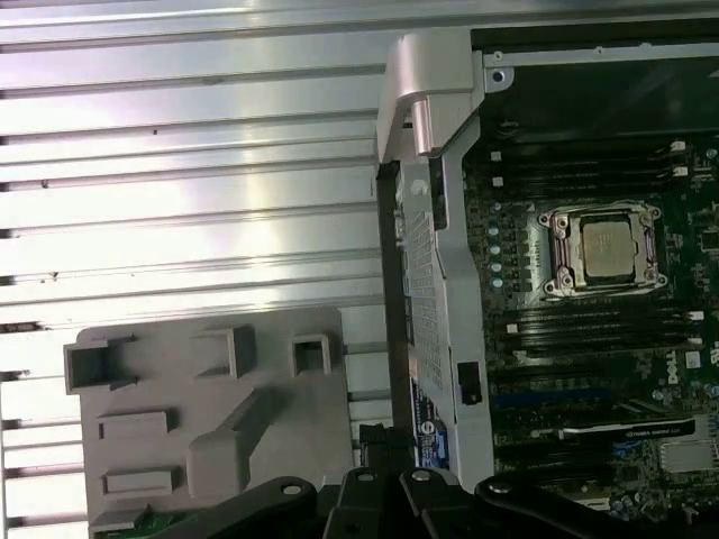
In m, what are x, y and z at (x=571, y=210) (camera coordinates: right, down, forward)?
(0.172, -0.053, 0.358)

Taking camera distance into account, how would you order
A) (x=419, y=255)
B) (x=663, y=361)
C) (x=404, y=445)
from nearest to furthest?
(x=404, y=445) → (x=419, y=255) → (x=663, y=361)

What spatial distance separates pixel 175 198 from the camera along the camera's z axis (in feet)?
1.227

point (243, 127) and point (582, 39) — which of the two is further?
point (243, 127)

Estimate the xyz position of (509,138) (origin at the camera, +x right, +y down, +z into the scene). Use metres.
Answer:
(0.121, -0.109, 0.353)

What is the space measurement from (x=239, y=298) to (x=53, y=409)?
0.590 ft

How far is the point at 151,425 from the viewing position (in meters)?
0.350

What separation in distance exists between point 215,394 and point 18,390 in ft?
0.543

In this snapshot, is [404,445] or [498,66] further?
[498,66]

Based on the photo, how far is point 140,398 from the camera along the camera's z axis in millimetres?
359

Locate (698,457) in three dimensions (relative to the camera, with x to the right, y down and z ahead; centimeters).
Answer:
(27.1, 14.5, 35.1)

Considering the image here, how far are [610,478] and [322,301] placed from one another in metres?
0.273

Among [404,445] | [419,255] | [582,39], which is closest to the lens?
[404,445]

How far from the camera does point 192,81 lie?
37.8 cm

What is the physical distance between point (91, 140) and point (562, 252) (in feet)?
1.322

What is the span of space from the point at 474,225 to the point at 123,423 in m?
0.323

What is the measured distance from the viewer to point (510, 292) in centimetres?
35.8

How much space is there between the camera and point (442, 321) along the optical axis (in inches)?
8.63

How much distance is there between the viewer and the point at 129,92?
1.236 ft

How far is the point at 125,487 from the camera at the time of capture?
347mm

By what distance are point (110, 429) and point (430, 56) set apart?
35.2 cm

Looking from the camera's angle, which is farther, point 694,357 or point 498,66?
point 694,357

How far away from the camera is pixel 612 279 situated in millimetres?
358
